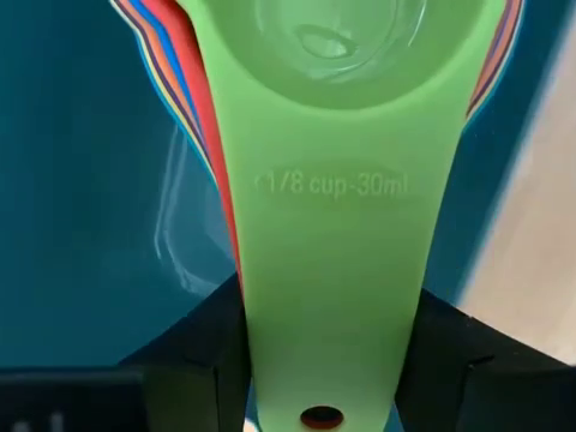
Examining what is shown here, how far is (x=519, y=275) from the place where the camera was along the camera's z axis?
219mm

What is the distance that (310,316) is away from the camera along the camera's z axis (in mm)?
75

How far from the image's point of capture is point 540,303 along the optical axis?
0.718 ft

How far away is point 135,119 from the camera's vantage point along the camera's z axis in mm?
203

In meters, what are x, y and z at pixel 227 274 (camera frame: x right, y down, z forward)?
(-0.038, 0.037, 0.244)

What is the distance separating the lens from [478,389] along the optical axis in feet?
0.18

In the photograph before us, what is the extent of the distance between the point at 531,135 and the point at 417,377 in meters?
0.18

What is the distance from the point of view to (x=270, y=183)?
0.06 m

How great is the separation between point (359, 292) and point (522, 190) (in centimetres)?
18.4

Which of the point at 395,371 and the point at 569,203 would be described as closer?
the point at 395,371

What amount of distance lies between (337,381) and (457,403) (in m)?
0.03

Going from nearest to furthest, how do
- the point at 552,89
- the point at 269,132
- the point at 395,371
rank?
1. the point at 269,132
2. the point at 395,371
3. the point at 552,89

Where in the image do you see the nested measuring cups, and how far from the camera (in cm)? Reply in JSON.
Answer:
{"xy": [337, 180], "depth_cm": 6.3}

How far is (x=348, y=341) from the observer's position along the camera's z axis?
0.256 ft

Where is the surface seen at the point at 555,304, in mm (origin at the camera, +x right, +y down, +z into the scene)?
(151, 50, 217)

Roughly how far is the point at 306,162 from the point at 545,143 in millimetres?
200

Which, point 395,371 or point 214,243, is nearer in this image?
point 395,371

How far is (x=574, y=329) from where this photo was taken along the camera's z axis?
0.22 meters
